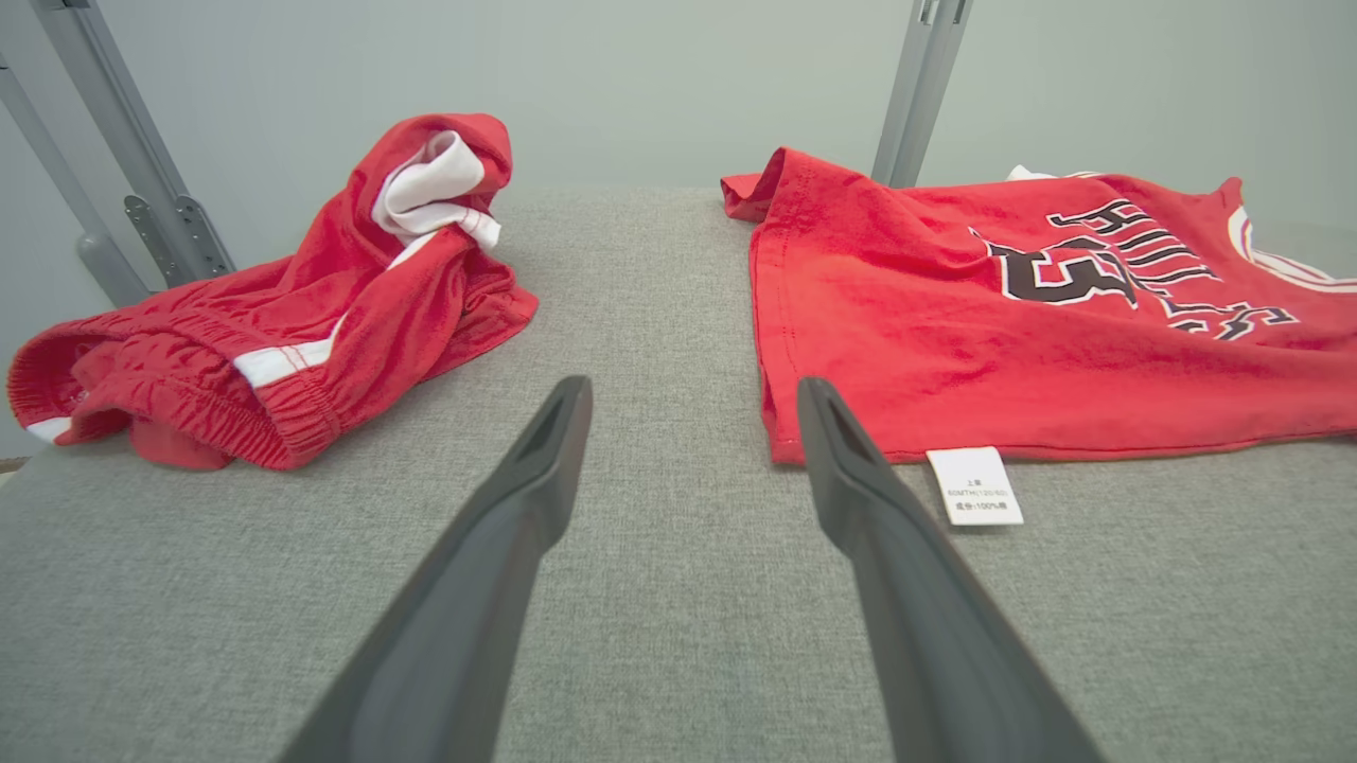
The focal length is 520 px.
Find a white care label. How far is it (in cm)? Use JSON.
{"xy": [968, 467], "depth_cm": 19.0}
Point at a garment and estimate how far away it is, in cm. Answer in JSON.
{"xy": [276, 351], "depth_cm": 18.7}
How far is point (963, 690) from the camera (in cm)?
5.4
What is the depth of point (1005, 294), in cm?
28.0
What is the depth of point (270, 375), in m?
0.18
